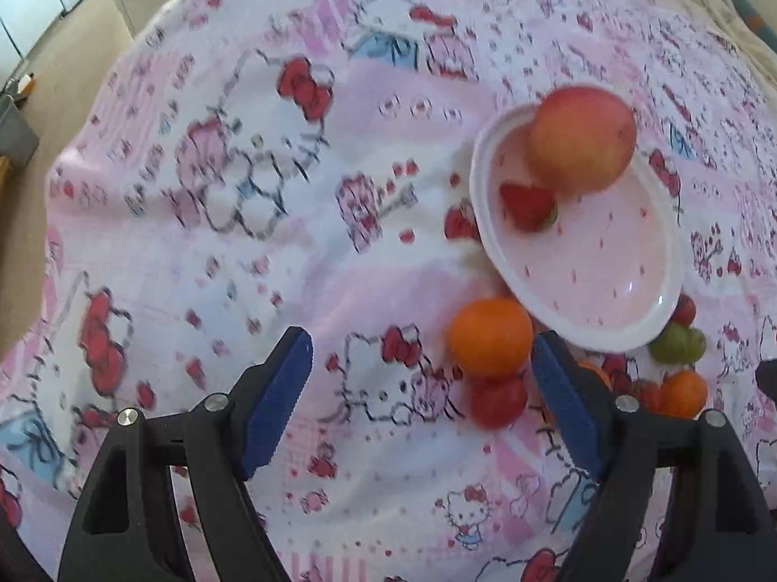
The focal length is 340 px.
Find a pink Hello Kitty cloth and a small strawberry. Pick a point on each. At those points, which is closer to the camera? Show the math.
Pink Hello Kitty cloth: at (253, 221), depth ~ 17.4 cm
Small strawberry: at (529, 206), depth ~ 20.7 cm
Depths: 17.4 < 20.7
Answer: pink Hello Kitty cloth
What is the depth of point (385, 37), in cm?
22.2
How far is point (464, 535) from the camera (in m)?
0.12
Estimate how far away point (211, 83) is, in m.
0.18
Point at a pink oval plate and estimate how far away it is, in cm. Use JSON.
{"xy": [601, 277], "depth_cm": 23.0}
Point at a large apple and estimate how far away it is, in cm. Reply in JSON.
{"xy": [582, 140], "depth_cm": 18.6}
